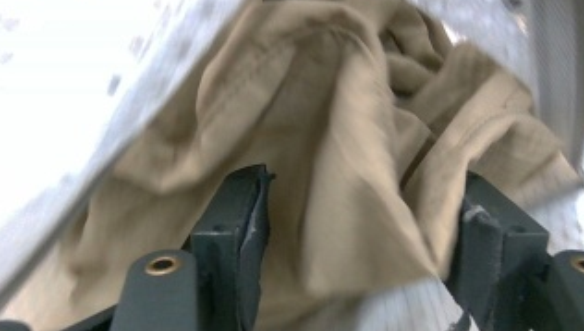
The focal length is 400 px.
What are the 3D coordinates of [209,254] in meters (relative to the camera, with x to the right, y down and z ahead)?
(-0.015, 0.016, 0.074)

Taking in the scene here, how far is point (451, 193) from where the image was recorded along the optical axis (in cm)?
8.3

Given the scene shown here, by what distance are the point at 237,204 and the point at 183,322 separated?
27mm

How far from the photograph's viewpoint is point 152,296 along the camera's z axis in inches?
2.43

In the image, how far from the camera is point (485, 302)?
0.072m

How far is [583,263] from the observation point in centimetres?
6.3

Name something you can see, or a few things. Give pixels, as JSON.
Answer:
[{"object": "tan cloth", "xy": [342, 132]}, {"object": "lifted mesh", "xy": [37, 85]}]

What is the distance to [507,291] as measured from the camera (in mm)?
69

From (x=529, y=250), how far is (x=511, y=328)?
0.052ft

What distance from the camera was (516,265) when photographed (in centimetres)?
6.8

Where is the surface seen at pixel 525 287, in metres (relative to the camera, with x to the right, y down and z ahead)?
(0.042, 0.022, 0.068)

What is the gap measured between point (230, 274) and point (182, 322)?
0.053ft

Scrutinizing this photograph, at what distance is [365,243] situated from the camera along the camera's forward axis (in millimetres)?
83

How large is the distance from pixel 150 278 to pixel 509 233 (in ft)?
0.198

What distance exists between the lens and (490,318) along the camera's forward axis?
0.235ft
